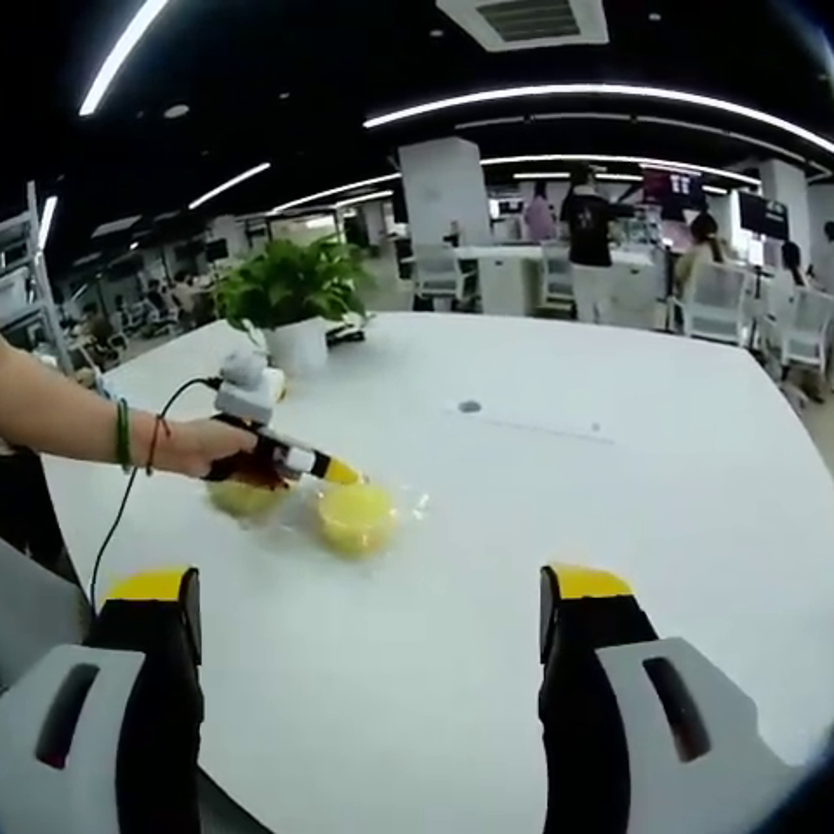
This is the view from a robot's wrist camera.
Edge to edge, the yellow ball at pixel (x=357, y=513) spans 2.8 inches.
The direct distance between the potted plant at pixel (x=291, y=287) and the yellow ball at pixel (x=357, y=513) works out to 22.2 inches.
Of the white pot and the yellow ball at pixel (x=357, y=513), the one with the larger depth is the white pot.
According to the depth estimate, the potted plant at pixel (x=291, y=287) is 29.8 inches from the camera.
